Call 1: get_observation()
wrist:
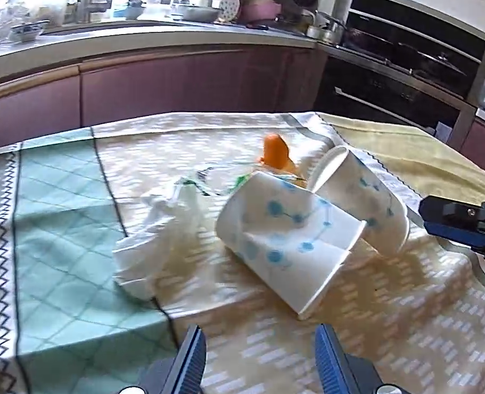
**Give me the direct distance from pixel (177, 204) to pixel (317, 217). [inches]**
3.5

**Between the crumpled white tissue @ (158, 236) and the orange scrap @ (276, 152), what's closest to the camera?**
crumpled white tissue

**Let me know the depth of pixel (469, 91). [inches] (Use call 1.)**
57.4

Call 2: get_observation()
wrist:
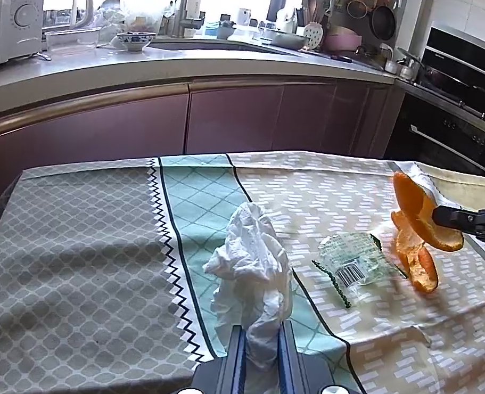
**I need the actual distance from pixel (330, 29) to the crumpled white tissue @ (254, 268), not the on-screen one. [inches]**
79.8

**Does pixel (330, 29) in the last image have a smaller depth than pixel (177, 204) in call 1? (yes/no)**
no

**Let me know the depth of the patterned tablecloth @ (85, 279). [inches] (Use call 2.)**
8.2

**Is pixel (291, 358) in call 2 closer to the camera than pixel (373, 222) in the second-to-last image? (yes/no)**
yes

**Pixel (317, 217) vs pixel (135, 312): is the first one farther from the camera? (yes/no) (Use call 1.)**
yes

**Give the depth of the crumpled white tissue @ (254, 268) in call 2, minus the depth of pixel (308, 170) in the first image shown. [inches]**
-8.9

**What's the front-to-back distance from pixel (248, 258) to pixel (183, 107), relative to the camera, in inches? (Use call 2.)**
21.2

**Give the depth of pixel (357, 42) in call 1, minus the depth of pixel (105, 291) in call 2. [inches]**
56.3

